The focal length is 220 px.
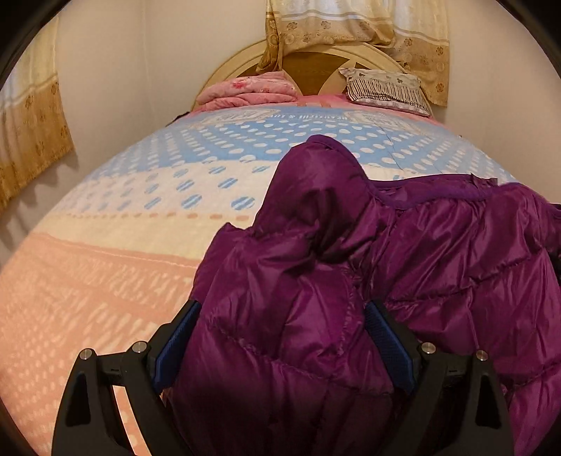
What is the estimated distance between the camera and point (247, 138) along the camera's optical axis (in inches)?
18.02

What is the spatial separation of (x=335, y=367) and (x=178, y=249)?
0.180 metres

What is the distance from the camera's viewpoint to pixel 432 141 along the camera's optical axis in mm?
499

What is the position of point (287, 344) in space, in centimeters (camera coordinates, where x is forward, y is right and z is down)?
(7.8, 0.2, 4.1)

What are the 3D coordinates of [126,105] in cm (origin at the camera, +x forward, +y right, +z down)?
(114.2, -128.3, -111.3)

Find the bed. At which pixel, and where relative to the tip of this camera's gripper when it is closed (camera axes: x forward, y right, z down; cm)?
(116,253), offset (6.7, -19.6, -2.0)

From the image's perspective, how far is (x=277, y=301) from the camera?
0.086 metres

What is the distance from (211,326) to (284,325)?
3.0 centimetres

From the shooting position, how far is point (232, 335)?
0.260 feet

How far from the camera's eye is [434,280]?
3.70 inches

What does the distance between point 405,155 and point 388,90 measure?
1.037m

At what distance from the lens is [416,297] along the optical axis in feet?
0.317

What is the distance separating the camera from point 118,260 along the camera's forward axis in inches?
7.43

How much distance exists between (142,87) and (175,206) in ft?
6.438

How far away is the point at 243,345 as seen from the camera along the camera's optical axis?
0.078 meters

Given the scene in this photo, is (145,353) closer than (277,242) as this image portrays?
Yes

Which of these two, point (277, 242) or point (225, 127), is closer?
point (277, 242)
